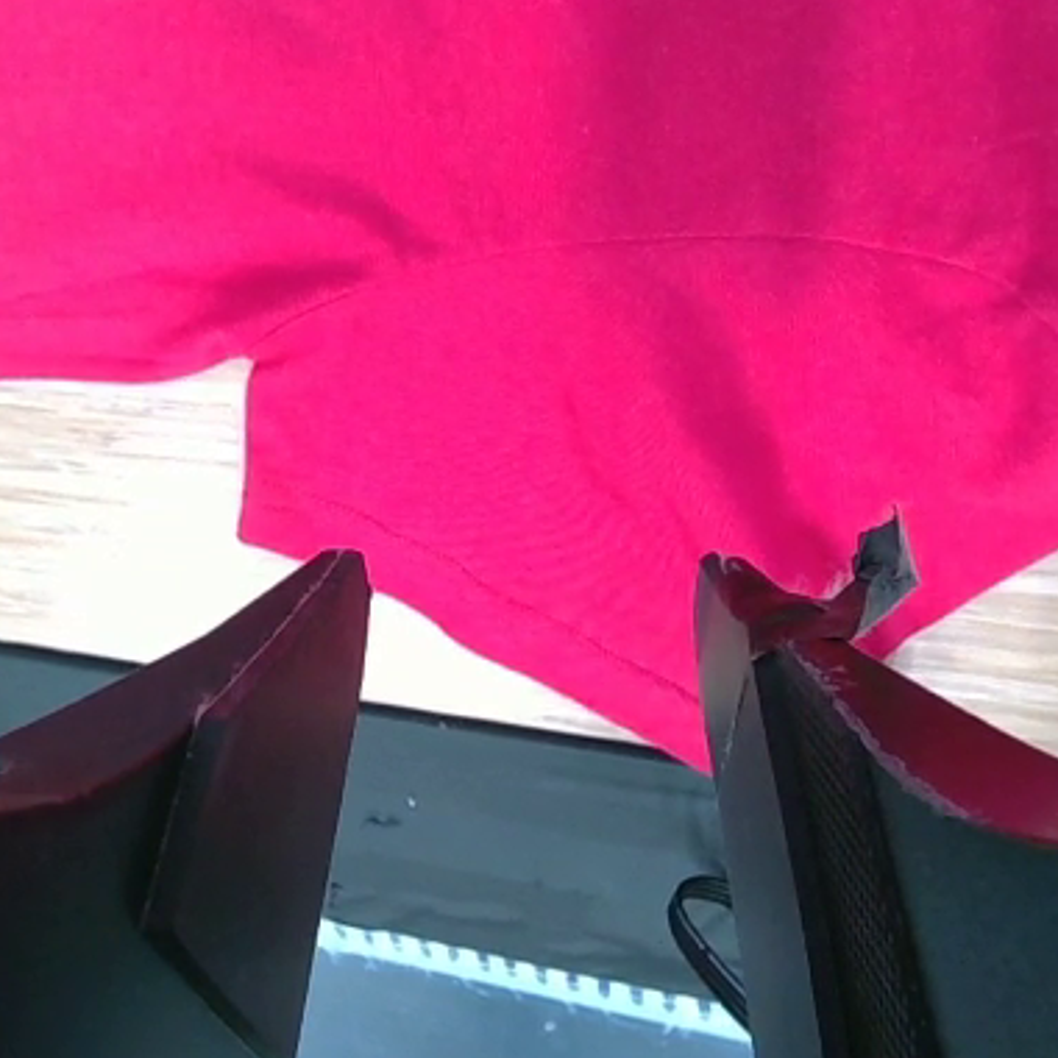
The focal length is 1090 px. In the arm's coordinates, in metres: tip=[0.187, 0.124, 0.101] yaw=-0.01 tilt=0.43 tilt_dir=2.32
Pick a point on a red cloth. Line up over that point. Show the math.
Red cloth: pixel (675, 165)
Going straight down, the gripper lands at: (667, 302)
Offset right in the picture ~ 0.000 m
Offset up in the picture ~ 0.028 m
Picture right, in the arm's axes = (cos(yaw), sin(yaw)) = (cos(-0.01), sin(-0.01)) = (1.000, -0.010)
Picture up, in the arm's axes = (-sin(yaw), cos(yaw)) = (0.010, 1.000)
Move = offset right * picture right + offset up * picture up = 0.000 * (1.000, -0.010) + 0.028 * (0.010, 1.000) = (0.000, 0.028) m
Target = tip + move = (0.187, 0.124) + (0.000, 0.028) = (0.187, 0.152) m
Distance to move = sqrt(0.000**2 + 0.028**2) = 0.028 m
Lined up before moving (within 0.02 m)? 0.028 >= 0.02, so no
